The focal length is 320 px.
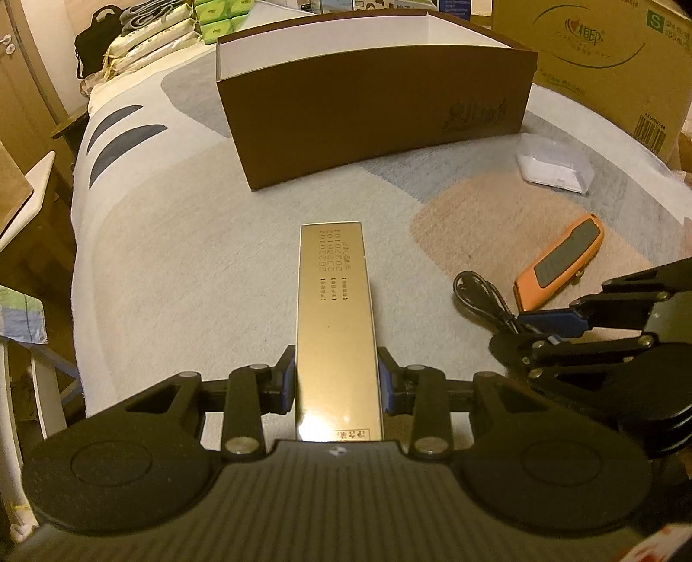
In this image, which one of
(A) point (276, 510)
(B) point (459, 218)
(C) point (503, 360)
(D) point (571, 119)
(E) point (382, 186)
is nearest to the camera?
(A) point (276, 510)

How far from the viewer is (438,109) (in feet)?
0.93

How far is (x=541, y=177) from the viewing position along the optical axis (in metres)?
0.28

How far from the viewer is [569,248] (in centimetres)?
21.2

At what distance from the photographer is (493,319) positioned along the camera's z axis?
0.19 metres

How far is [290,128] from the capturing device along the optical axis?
258mm

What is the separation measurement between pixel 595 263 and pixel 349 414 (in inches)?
10.09

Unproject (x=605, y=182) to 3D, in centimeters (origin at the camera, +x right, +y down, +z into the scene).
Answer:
(32.7, -11.2, 28.0)

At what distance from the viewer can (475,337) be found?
198mm

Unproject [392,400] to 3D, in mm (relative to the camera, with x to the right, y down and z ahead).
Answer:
(18, 42, 100)

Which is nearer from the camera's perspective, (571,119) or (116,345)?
(116,345)

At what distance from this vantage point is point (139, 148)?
0.39m

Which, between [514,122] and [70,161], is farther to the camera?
[70,161]

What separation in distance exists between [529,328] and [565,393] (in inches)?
3.22

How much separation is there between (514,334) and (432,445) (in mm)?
141

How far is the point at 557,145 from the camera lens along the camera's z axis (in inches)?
12.55

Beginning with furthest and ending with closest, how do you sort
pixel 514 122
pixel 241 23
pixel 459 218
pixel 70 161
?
1. pixel 70 161
2. pixel 241 23
3. pixel 514 122
4. pixel 459 218

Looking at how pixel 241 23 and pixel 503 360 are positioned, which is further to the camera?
pixel 241 23

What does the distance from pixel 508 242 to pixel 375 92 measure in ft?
0.57

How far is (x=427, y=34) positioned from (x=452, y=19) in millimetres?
73

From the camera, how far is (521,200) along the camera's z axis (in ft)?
0.88

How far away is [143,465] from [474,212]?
0.928 ft

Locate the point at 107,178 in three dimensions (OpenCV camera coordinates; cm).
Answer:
(-32.7, -13.8, 36.0)
